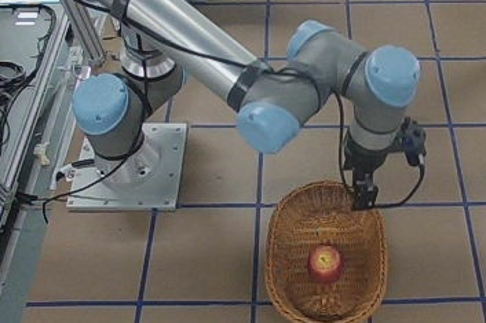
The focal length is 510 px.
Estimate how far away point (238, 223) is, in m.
1.16
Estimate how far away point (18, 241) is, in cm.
206.5
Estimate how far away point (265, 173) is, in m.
1.23
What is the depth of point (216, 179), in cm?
122.2
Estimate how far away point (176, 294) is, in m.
1.08
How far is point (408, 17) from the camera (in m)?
1.51
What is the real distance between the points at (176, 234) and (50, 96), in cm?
154.2
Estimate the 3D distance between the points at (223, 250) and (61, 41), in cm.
189.5
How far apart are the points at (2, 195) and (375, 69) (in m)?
1.77
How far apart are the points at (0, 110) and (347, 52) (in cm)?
200.6
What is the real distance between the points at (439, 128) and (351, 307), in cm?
55.0
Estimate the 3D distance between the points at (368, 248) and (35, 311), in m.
0.71
